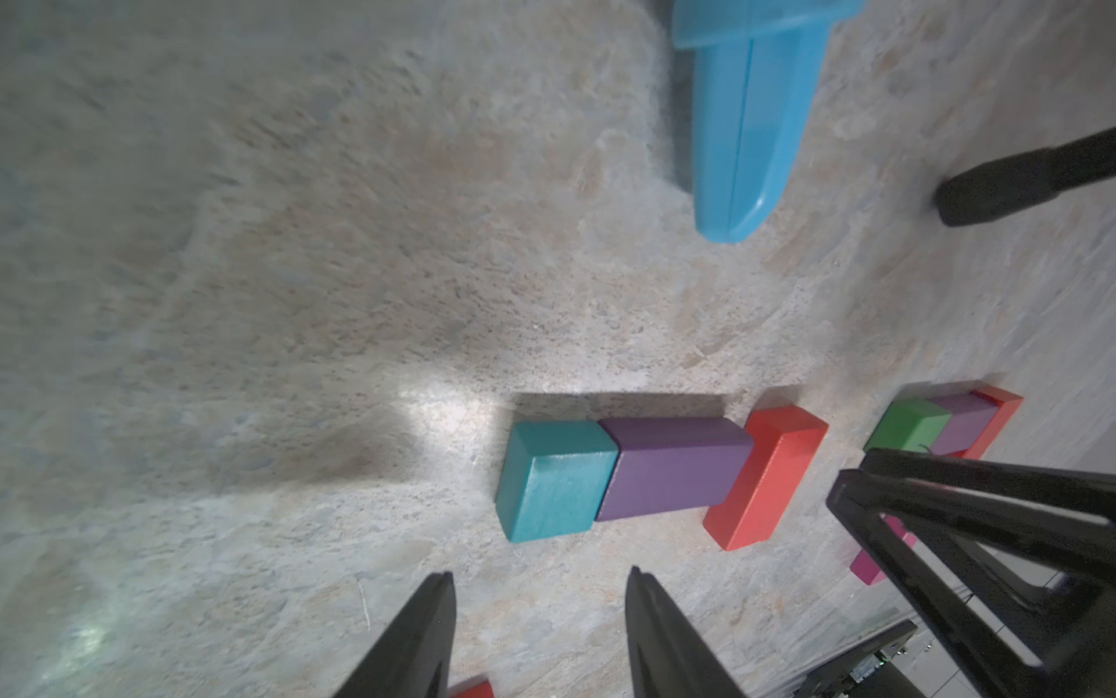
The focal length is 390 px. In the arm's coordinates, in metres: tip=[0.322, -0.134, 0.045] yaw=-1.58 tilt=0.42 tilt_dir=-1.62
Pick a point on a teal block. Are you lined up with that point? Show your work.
Teal block: pixel (560, 461)
Spot straight below the gripper: (518, 526)
Gap right in the picture ≈ 0.012 m
Gap up in the picture ≈ 0.018 m
Picture right, in the arm's axes = (cos(yaw), sin(yaw)) = (cos(-1.58), sin(-1.58)) = (-0.009, -1.000)
Picture up, in the arm's axes = (-sin(yaw), cos(yaw)) = (1.000, -0.009)
Move = gap right * picture right + gap up * picture up = 0.012 * (-0.009, -1.000) + 0.018 * (1.000, -0.009) = (0.018, -0.012) m
New position = tip + move = (0.322, -0.134) + (0.018, -0.012) = (0.340, -0.146) m
Distance to move = sqrt(0.018^2 + (-0.012)^2) = 0.022 m
Lined up (within 0.02 m)? 0.022 >= 0.02, so no
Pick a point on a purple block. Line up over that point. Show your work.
Purple block: pixel (683, 456)
Spot straight below the gripper: (518, 526)
Gap right in the picture ≈ 0.056 m
Gap up in the picture ≈ 0.007 m
Picture right, in the arm's axes = (cos(yaw), sin(yaw)) = (cos(-1.58), sin(-1.58)) = (-0.009, -1.000)
Picture up, in the arm's axes = (-sin(yaw), cos(yaw)) = (1.000, -0.009)
Move = gap right * picture right + gap up * picture up = 0.056 * (-0.009, -1.000) + 0.007 * (1.000, -0.009) = (0.006, -0.056) m
New position = tip + move = (0.322, -0.134) + (0.006, -0.056) = (0.328, -0.190) m
Distance to move = sqrt(0.006^2 + (-0.056)^2) = 0.056 m
Lined up already (within 0.02 m)? 0.056 >= 0.02, so no
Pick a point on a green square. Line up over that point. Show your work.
Green square: pixel (912, 423)
Spot straight below the gripper: (518, 526)
Gap right in the picture ≈ 0.205 m
Gap up in the picture ≈ -0.024 m (measured in the arm's xy plane; from this camera angle, the point appears above the landing spot)
Picture right, in the arm's axes = (cos(yaw), sin(yaw)) = (cos(-1.58), sin(-1.58)) = (-0.009, -1.000)
Picture up, in the arm's axes = (-sin(yaw), cos(yaw)) = (1.000, -0.009)
Move = gap right * picture right + gap up * picture up = 0.205 * (-0.009, -1.000) + (-0.024) * (1.000, -0.009) = (-0.026, -0.205) m
New position = tip + move = (0.322, -0.134) + (-0.026, -0.205) = (0.296, -0.339) m
Distance to move = sqrt((-0.026)^2 + (-0.205)^2) = 0.207 m
Lined up already (within 0.02 m)? 0.207 >= 0.02, so no
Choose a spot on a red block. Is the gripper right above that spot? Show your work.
Red block: pixel (788, 432)
Spot straight below the gripper: (518, 526)
Gap right in the picture ≈ 0.105 m
Gap up in the picture ≈ 0.001 m
Picture right, in the arm's axes = (cos(yaw), sin(yaw)) = (cos(-1.58), sin(-1.58)) = (-0.009, -1.000)
Picture up, in the arm's axes = (-sin(yaw), cos(yaw)) = (1.000, -0.009)
Move = gap right * picture right + gap up * picture up = 0.105 * (-0.009, -1.000) + 0.001 * (1.000, -0.009) = (0.000, -0.105) m
New position = tip + move = (0.322, -0.134) + (0.000, -0.105) = (0.322, -0.239) m
Distance to move = sqrt(0.000^2 + (-0.105)^2) = 0.105 m
Lined up (within 0.02 m)? 0.105 >= 0.02, so no
